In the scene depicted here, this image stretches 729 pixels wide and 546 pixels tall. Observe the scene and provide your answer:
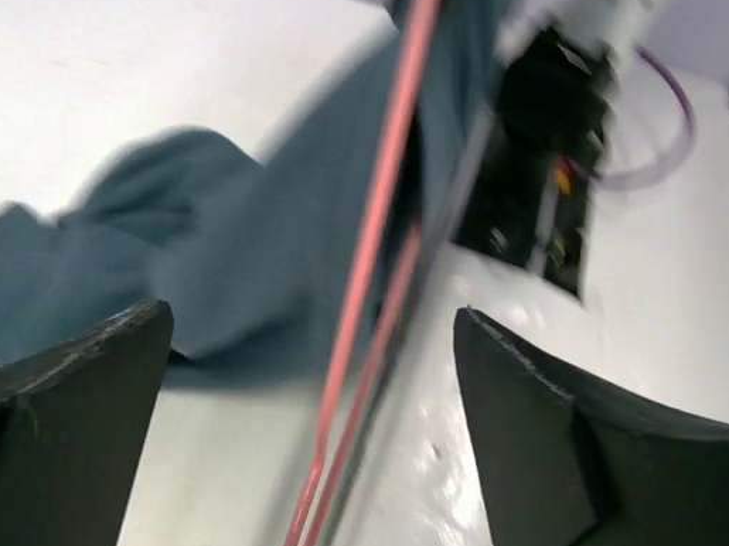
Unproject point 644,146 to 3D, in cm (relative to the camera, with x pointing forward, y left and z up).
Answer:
(60.2, -29.7, 13.5)

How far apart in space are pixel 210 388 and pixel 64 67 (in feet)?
1.250

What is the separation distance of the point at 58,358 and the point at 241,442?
27.3 centimetres

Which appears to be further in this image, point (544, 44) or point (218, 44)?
point (218, 44)

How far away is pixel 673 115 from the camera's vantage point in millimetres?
638

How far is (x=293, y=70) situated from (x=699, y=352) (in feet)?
1.515

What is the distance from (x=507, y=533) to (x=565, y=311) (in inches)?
14.73

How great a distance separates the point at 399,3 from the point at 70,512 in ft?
0.497

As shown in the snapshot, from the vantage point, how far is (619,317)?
46.8 cm

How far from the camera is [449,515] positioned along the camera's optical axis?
0.351 metres

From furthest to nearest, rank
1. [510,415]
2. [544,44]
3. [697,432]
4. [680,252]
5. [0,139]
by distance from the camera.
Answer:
[680,252] > [0,139] > [544,44] > [510,415] > [697,432]

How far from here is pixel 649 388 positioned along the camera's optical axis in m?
0.433

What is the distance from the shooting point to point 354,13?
669 millimetres

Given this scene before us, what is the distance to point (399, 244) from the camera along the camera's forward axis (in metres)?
0.232

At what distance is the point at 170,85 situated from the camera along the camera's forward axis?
540mm

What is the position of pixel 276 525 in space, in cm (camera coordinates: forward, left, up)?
(33.1, 5.2, -15.0)

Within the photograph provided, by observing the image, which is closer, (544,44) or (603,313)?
(544,44)

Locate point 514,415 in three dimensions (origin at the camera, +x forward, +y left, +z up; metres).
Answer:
(0.103, -0.027, -0.026)

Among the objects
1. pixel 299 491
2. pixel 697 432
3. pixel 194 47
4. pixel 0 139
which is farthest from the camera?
pixel 194 47

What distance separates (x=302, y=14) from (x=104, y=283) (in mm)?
436

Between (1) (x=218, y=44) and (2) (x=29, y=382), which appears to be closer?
(2) (x=29, y=382)

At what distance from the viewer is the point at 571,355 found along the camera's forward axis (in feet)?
1.425

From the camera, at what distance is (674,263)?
1.679 ft
